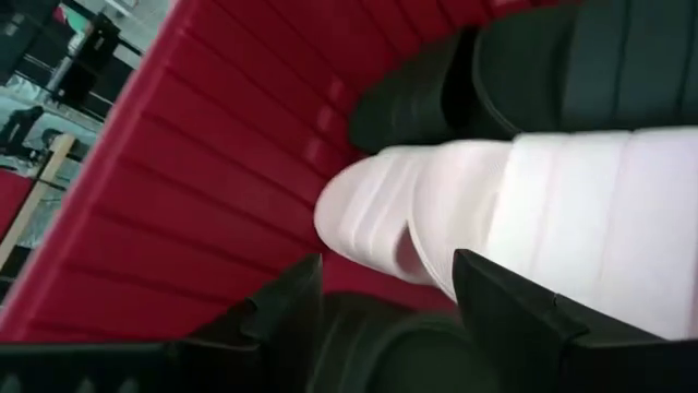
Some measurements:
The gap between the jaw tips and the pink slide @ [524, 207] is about 3.6 inches.
